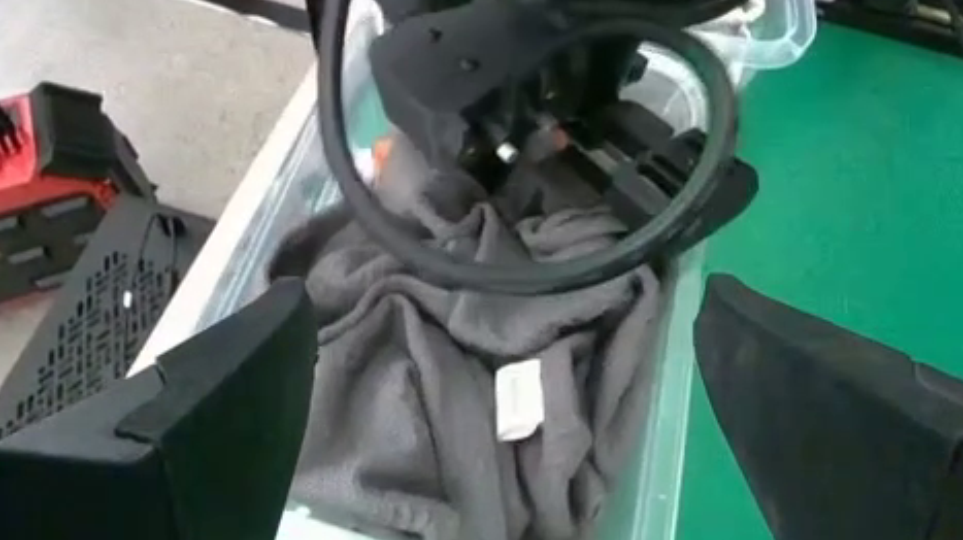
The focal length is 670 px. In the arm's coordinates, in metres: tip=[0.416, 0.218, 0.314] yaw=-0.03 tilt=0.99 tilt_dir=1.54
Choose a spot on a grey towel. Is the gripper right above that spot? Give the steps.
Grey towel: at (407, 470)
Going straight down, the gripper lands at: (473, 518)
Offset right in the image ≈ -0.024 m
Offset up in the image ≈ 0.015 m
Image right, in the arm's axes = (cos(yaw), sin(yaw)) = (cos(-0.03), sin(-0.03)) = (1.000, -0.030)
Image up, in the arm's axes = (-sin(yaw), cos(yaw)) = (0.030, 1.000)
Move = offset right × image right + offset up × image up = -0.024 × (1.000, -0.030) + 0.015 × (0.030, 1.000) = (-0.024, 0.016) m
Target = tip + move = (0.416, 0.218) + (-0.024, 0.016) = (0.392, 0.234) m
Distance to move = √((-0.024)² + 0.016²) = 0.029 m
Lined up (within 0.02 m)? 0.029 ≥ 0.02, so no
